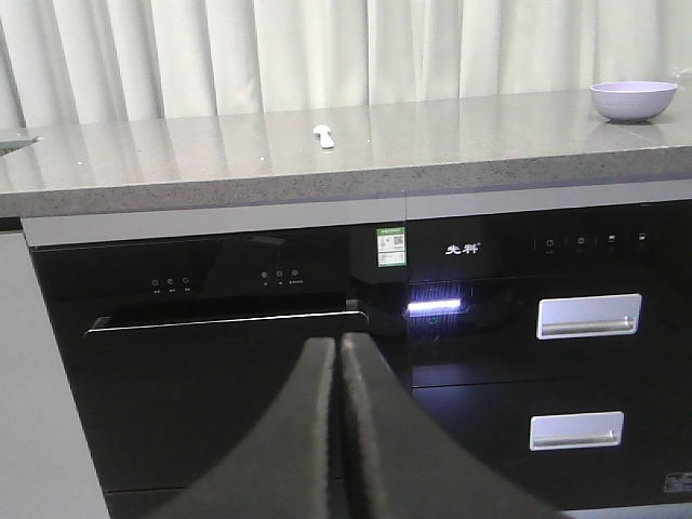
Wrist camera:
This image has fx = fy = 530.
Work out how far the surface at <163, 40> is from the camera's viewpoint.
Roughly 131.9cm
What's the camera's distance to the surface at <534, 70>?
Roughly 134.3cm
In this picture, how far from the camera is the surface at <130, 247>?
Roughly 83.1cm
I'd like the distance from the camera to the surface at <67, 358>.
Roughly 89.6cm
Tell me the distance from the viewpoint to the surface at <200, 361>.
Roughly 90.4cm
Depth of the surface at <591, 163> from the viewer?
Roughly 77.2cm
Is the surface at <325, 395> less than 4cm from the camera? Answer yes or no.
No
